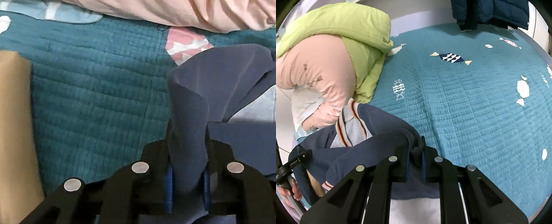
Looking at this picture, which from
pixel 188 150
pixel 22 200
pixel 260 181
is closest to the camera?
pixel 260 181

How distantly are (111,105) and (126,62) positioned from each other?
62mm

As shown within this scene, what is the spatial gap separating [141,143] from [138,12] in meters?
0.162

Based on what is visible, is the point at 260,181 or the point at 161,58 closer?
the point at 260,181

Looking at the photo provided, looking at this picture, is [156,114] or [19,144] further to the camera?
[156,114]

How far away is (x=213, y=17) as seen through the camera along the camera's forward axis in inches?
8.94

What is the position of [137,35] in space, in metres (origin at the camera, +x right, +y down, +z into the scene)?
(-0.003, -0.106, 0.295)

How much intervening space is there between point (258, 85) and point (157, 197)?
0.158m

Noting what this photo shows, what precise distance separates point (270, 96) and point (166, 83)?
13.4 cm

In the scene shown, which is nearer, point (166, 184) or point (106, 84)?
point (166, 184)

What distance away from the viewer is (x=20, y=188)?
0.669ft

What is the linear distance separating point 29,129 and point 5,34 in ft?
0.588

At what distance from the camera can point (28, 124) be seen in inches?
9.41

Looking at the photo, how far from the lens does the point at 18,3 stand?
30.6 centimetres

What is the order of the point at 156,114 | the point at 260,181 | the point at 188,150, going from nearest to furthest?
the point at 260,181
the point at 188,150
the point at 156,114

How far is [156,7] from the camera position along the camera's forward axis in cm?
24.5

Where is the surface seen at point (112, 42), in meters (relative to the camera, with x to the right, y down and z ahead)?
(-0.037, -0.094, 0.293)

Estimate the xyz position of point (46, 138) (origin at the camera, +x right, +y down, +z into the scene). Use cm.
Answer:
(-11.9, 3.8, 26.6)

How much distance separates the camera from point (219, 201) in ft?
0.219

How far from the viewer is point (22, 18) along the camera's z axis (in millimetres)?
308

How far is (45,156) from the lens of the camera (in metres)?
0.261

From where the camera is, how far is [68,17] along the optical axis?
11.77 inches

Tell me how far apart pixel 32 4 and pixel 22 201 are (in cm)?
28.7
